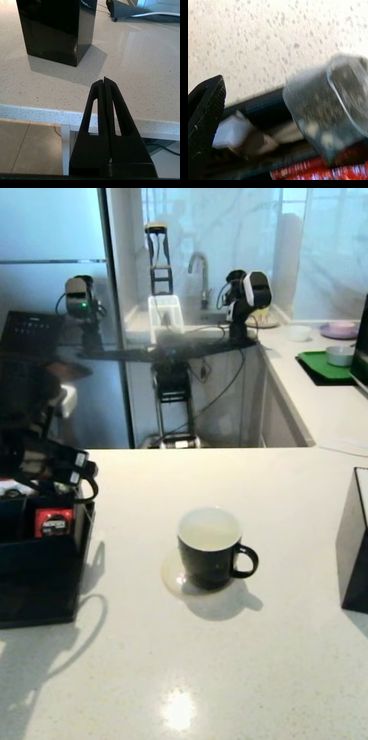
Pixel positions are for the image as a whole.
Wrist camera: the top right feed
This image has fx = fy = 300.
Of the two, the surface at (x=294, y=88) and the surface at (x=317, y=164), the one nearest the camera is the surface at (x=294, y=88).
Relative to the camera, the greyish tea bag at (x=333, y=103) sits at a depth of 14 cm.
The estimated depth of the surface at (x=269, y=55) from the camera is 28 cm.
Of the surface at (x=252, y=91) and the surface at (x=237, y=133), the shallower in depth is the surface at (x=237, y=133).
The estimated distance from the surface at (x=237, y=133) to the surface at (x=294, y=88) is 5 cm.
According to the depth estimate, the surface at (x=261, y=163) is 18 cm from the camera.
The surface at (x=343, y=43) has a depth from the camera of 26 cm.
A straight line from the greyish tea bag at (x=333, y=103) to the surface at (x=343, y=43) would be 13 cm long.
